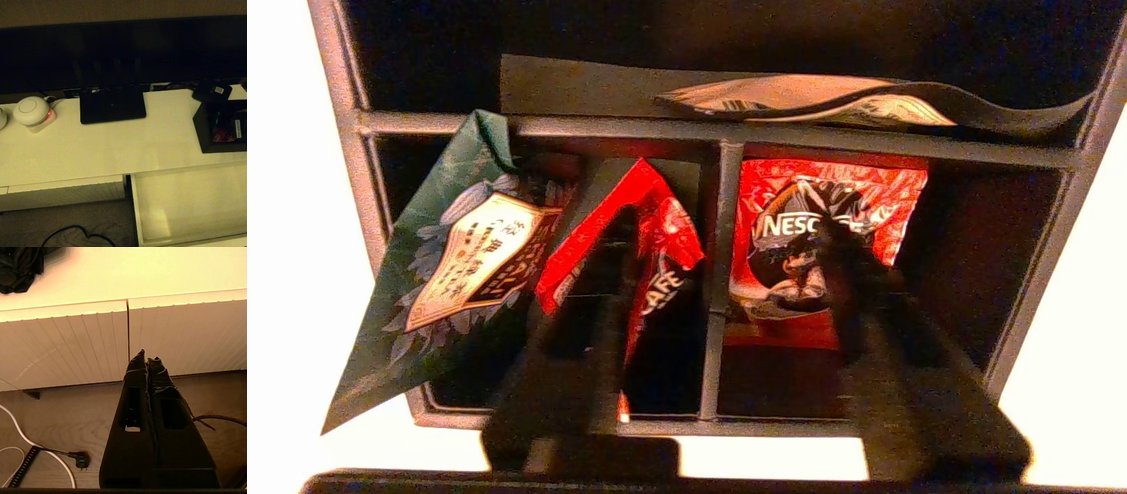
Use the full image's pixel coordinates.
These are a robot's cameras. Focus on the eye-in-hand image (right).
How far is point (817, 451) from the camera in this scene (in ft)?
0.907

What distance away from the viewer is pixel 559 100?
20.2cm

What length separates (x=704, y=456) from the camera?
274mm

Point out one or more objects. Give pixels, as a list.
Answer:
- green packet (453, 267)
